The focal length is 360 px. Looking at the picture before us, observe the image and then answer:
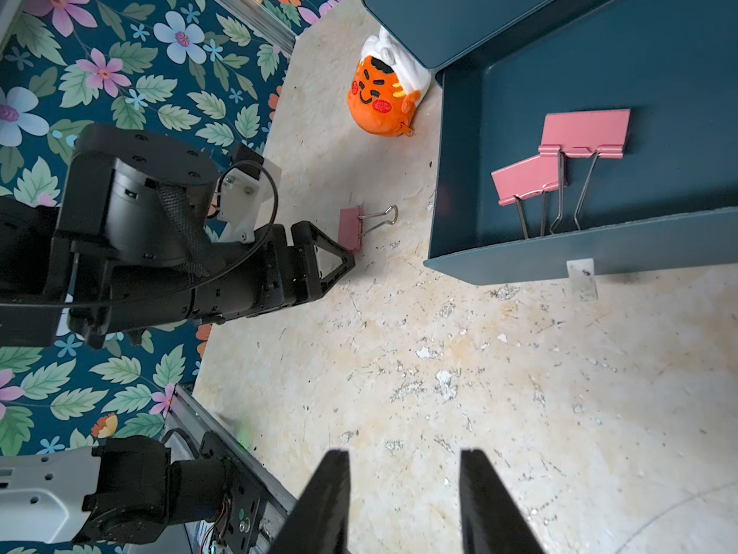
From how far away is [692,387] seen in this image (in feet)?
0.55

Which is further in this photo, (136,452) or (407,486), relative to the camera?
(136,452)

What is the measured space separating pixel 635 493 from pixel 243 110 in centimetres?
88.6

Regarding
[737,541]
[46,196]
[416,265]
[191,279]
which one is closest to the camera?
[737,541]

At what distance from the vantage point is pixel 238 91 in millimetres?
803

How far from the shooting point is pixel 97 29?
0.65m

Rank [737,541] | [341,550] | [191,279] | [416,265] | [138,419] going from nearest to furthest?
1. [341,550]
2. [737,541]
3. [191,279]
4. [416,265]
5. [138,419]

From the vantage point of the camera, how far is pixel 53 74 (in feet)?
2.04

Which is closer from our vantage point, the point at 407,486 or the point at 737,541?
the point at 737,541

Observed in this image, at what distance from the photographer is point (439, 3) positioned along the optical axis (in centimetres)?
20.9

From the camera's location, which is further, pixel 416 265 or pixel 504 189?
pixel 416 265

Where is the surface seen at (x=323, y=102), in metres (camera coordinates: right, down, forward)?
(-0.069, -0.259, 0.566)

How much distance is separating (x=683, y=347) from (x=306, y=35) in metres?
0.77

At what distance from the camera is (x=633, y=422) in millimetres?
183

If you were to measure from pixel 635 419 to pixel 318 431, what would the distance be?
0.29m

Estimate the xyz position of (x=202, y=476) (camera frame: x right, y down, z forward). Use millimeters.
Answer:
(-198, 223, 453)

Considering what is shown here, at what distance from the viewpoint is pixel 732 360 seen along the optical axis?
0.16m

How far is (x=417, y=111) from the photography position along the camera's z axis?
1.253 ft

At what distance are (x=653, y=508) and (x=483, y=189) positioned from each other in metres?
0.21

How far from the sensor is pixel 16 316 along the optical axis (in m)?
0.21

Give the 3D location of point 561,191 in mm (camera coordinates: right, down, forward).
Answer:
(130, -53, 227)

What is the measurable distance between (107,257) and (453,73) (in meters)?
0.27

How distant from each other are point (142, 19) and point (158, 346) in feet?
1.89
